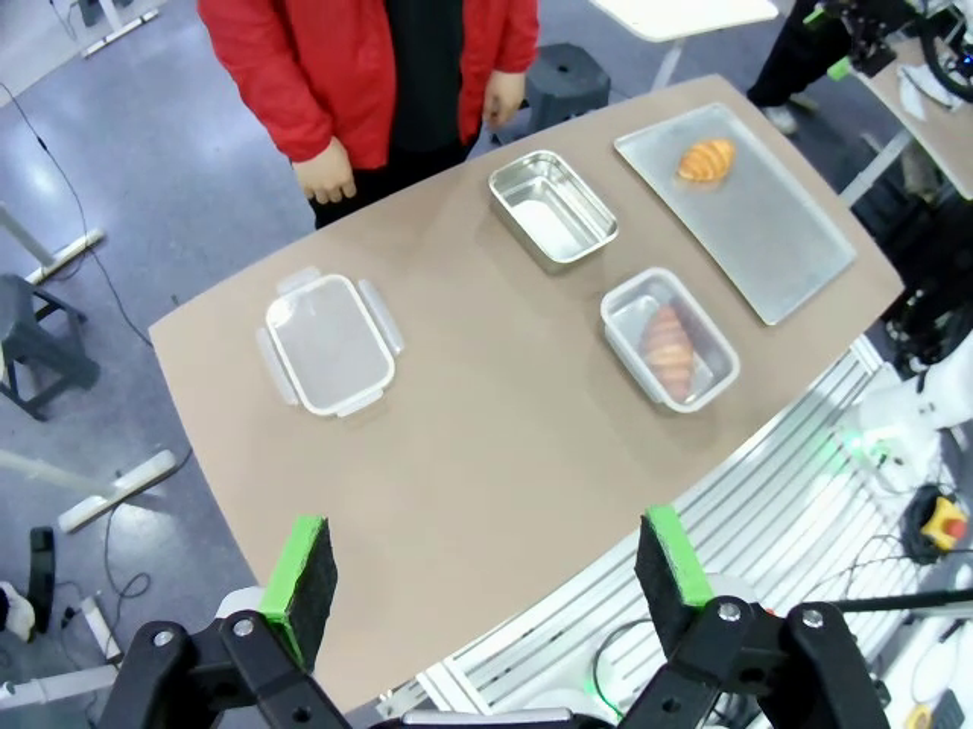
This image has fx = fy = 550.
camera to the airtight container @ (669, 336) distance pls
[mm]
727 mm
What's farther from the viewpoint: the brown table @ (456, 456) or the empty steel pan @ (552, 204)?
The empty steel pan
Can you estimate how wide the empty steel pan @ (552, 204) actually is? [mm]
181 mm
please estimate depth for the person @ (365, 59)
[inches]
25.0 in
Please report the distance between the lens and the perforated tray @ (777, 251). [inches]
33.2 in
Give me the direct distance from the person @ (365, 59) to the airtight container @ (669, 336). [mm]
556 mm
